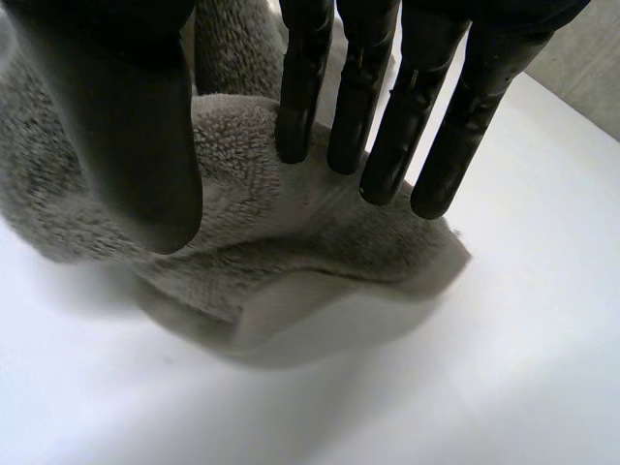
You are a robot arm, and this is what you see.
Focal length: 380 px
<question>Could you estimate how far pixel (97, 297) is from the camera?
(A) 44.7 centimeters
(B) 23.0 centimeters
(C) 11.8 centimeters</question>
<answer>B</answer>
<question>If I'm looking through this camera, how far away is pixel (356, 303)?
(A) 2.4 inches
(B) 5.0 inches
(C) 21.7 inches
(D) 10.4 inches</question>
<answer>D</answer>
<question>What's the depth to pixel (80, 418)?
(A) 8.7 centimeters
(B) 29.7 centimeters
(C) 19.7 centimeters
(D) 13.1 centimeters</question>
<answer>C</answer>
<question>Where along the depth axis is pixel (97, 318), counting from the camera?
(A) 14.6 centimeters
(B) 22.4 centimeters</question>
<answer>B</answer>
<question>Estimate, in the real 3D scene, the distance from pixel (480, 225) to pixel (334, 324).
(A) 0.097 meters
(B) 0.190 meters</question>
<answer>B</answer>
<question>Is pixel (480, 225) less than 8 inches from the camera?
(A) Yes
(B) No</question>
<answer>B</answer>
